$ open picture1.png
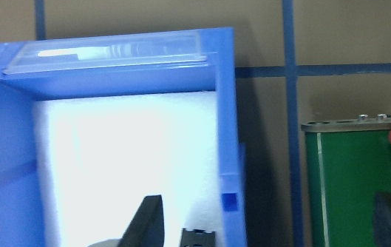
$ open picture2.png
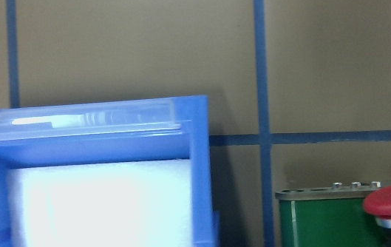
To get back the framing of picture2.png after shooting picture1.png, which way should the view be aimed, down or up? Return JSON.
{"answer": "up"}
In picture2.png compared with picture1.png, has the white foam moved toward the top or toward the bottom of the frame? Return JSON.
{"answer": "toward the bottom"}
